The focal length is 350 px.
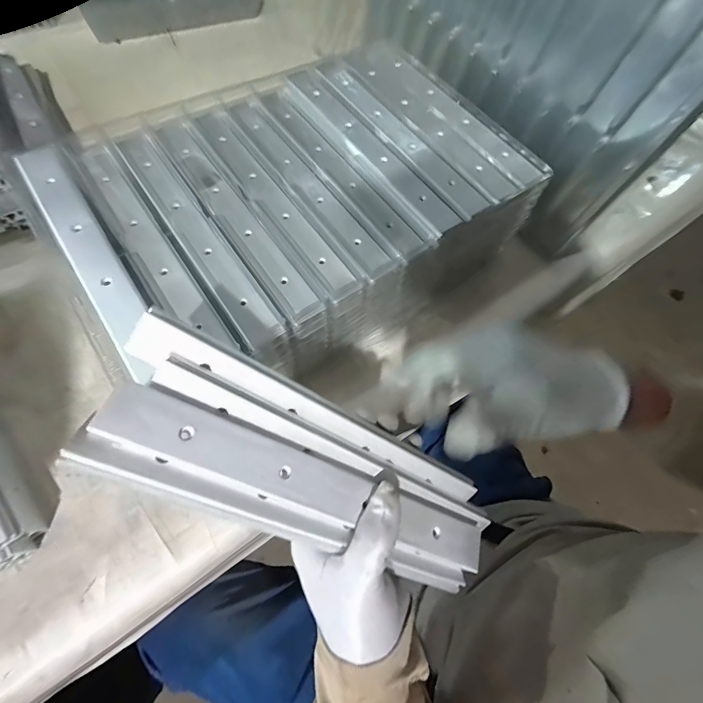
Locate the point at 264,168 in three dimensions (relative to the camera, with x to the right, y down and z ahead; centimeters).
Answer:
(-8.6, -18.0, 34.7)

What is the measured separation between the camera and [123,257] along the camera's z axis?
11.39 inches

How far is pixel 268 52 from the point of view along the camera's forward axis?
581 millimetres

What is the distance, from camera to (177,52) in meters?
0.55

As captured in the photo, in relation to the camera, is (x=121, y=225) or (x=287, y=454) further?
(x=121, y=225)

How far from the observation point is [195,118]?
35.5 cm

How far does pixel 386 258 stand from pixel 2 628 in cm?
42.2

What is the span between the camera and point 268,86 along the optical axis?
377 millimetres

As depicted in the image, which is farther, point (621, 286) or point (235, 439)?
point (621, 286)

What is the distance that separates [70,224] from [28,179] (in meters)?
0.06

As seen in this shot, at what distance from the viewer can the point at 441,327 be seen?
419 millimetres

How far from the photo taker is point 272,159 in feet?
1.16

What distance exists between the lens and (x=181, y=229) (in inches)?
12.16

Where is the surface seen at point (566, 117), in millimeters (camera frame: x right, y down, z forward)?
(232, -252, 377)

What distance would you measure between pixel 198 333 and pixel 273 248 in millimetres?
132

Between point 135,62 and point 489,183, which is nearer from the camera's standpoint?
point 489,183

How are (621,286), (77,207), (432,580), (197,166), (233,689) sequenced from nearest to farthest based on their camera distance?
(432,580) < (77,207) < (197,166) < (233,689) < (621,286)

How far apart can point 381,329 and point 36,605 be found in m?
0.38

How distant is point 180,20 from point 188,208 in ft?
1.59

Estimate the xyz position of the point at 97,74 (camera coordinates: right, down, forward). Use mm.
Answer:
(-369, -403, 512)

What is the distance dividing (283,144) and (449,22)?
0.27 metres

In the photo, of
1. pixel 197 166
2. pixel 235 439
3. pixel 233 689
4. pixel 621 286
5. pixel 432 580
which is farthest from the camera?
pixel 621 286

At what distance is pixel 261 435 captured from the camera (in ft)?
0.72
